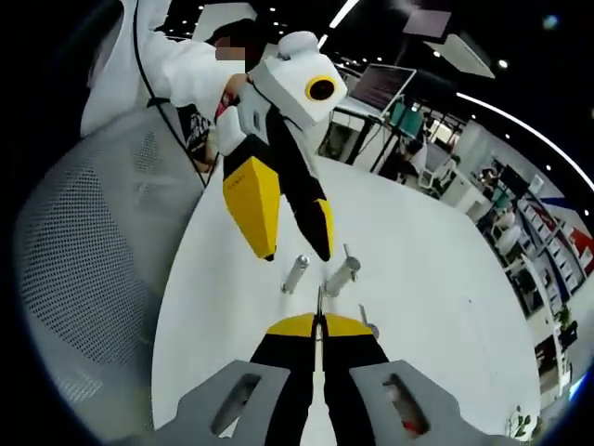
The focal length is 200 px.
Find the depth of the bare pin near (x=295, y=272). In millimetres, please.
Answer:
200 millimeters.
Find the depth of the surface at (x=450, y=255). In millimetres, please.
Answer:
441 millimeters.
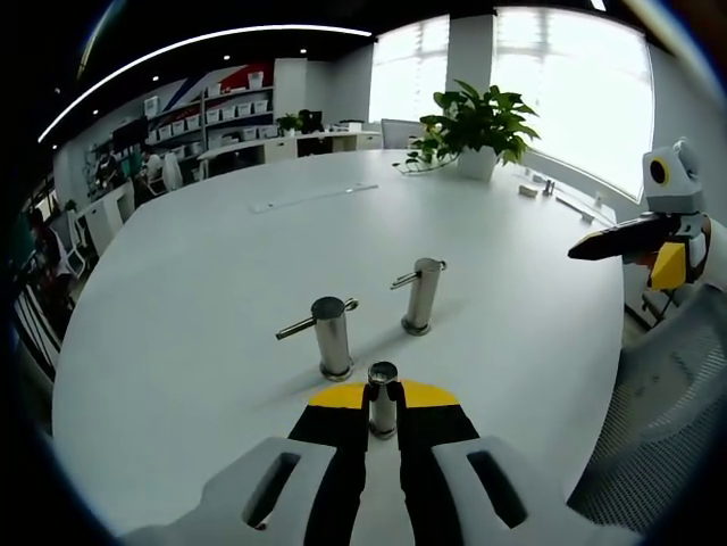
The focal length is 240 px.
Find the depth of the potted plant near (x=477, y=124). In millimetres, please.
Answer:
618 millimeters.
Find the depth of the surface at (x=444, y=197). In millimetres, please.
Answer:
521 millimeters.
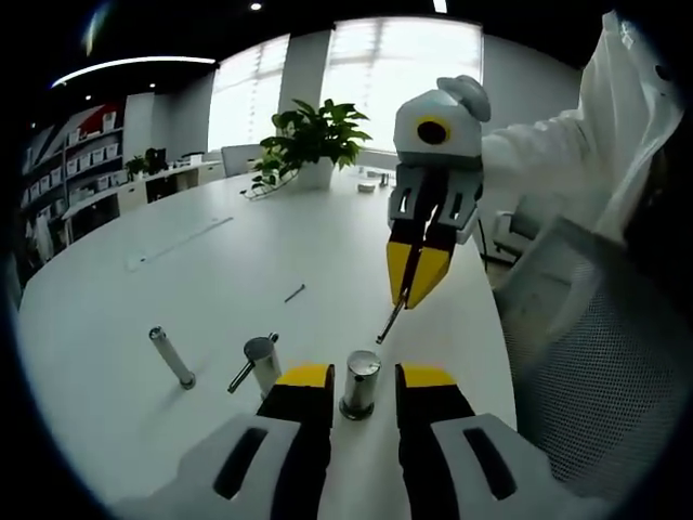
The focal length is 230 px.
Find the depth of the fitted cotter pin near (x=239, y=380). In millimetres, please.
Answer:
104 millimeters.
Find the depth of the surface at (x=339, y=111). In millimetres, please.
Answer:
696 millimeters.
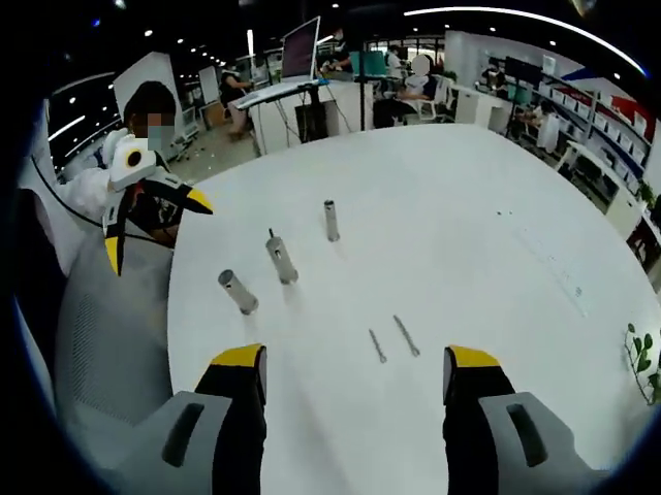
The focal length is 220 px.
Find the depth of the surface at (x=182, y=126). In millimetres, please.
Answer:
2672 millimeters.
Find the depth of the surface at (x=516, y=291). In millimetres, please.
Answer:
231 millimeters.
